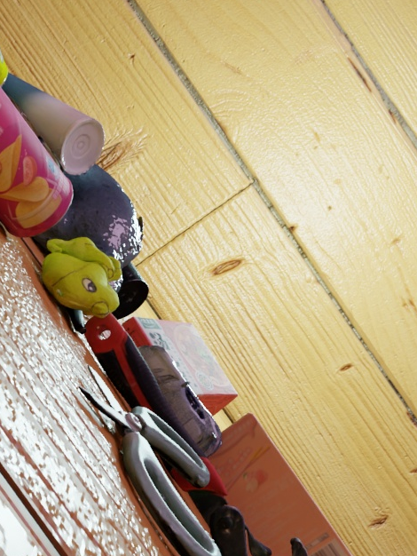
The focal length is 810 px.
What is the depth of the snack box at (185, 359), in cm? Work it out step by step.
Edge pixels: (130, 316), (228, 404)
Real size: about 14.0 cm
Size in the image = sqrt((228 - 130)^2 + (404 - 316)^2) = 132 px
Depth = focal length * real size / size in the image = 810 * 14.0 / 132 = 85.9 cm
